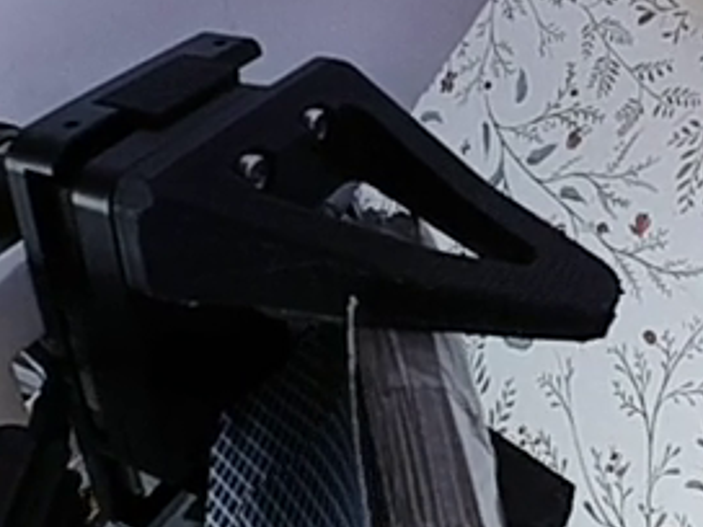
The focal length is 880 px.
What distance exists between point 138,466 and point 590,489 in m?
0.265

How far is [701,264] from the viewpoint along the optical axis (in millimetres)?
373

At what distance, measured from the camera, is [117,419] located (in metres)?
0.167

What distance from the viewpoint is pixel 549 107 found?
504 mm

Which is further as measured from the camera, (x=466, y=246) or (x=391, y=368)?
(x=466, y=246)

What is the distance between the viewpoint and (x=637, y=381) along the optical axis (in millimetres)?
381

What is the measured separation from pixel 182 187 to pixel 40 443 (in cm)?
4.6

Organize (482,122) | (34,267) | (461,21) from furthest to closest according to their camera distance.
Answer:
(461,21) → (482,122) → (34,267)

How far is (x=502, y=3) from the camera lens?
584mm

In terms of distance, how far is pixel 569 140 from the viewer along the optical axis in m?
0.479

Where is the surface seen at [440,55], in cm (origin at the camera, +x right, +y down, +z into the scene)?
(7.1, -16.7, 69.1)

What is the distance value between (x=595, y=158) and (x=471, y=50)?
0.177 meters

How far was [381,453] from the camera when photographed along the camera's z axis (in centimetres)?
11.8

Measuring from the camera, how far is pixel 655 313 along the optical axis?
38.6 cm

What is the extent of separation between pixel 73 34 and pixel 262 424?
1.733 ft

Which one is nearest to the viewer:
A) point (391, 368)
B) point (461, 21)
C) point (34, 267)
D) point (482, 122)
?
point (391, 368)

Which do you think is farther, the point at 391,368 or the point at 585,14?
the point at 585,14

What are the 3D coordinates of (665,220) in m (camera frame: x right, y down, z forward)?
(0.149, -0.021, 0.401)

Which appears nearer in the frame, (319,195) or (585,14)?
(319,195)

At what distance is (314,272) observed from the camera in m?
0.137

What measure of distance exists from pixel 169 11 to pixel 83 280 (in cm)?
51.5

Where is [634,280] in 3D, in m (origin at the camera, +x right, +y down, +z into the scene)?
(0.134, 0.007, 0.404)

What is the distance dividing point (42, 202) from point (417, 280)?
0.219 ft
